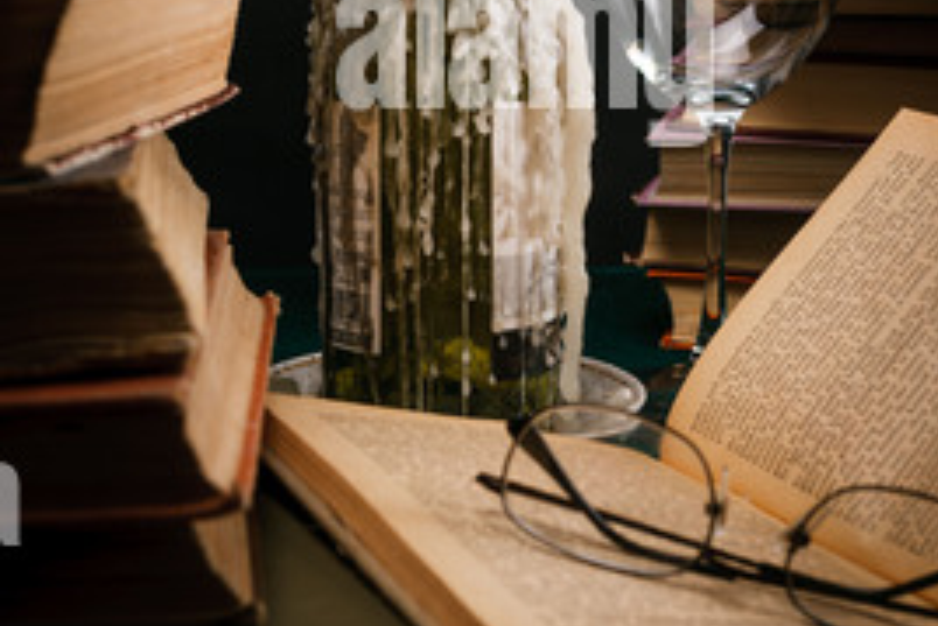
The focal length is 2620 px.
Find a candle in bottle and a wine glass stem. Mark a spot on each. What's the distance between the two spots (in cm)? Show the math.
Candle in bottle: at (460, 15), depth ≈ 89.3 cm
Wine glass stem: at (715, 229), depth ≈ 94.1 cm
Difference in the image plane ≈ 11.8 cm
Depth difference = 94.1 − 89.3 = 4.8 cm
Straight-line distance = √(difference in the image plane² + depth difference²) = √(11.8² + 4.8²) = 12.7 cm
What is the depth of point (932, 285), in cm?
81.4
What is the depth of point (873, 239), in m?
0.848
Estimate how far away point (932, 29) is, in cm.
98.4
